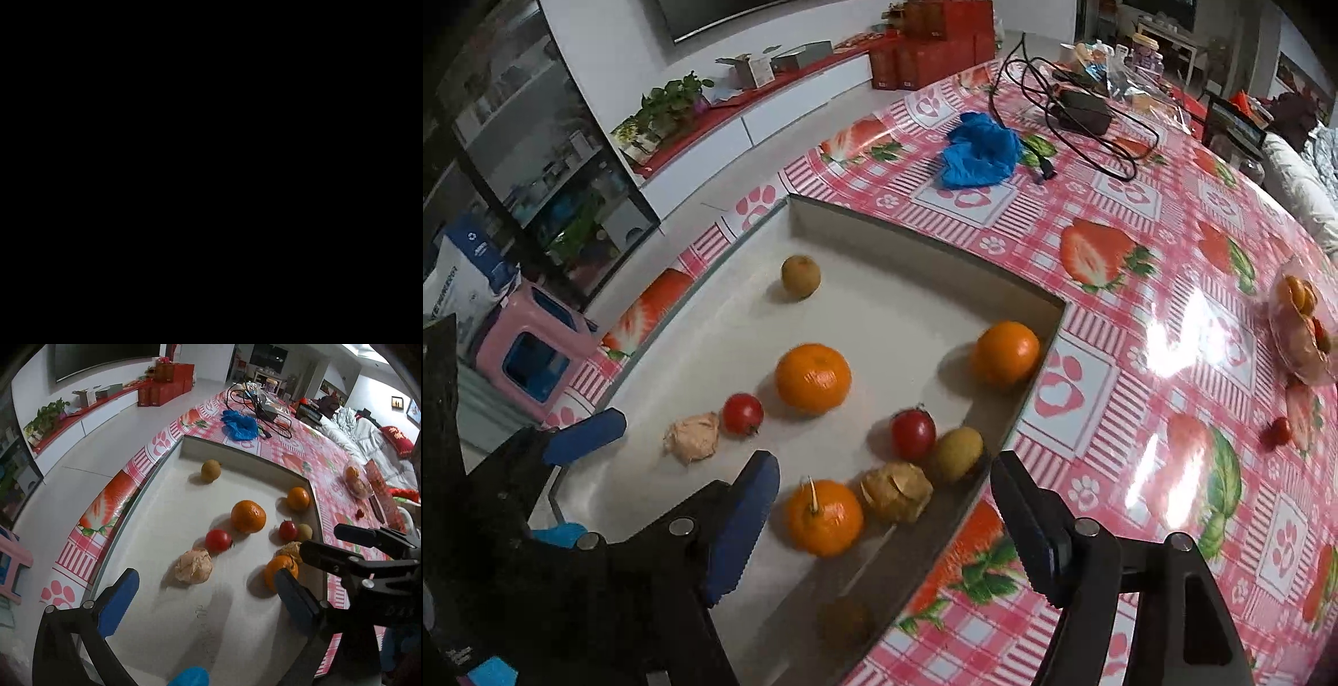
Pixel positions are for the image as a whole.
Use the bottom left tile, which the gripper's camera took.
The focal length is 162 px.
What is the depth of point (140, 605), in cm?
12.2
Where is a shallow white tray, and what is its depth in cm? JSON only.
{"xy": [163, 512], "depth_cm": 17.5}
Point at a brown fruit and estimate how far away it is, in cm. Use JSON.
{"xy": [211, 471], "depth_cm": 19.7}
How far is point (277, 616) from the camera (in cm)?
13.3
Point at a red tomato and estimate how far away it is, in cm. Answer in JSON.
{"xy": [218, 540], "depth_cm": 14.7}
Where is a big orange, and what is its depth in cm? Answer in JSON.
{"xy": [248, 516], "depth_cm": 15.2}
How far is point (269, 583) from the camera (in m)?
0.137
